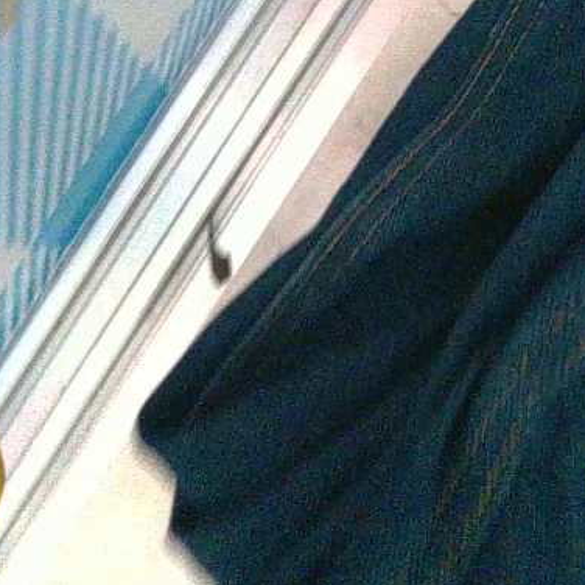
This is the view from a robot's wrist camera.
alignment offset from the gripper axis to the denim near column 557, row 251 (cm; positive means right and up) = (6.1, 0.2)
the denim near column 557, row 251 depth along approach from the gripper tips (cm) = 5.9
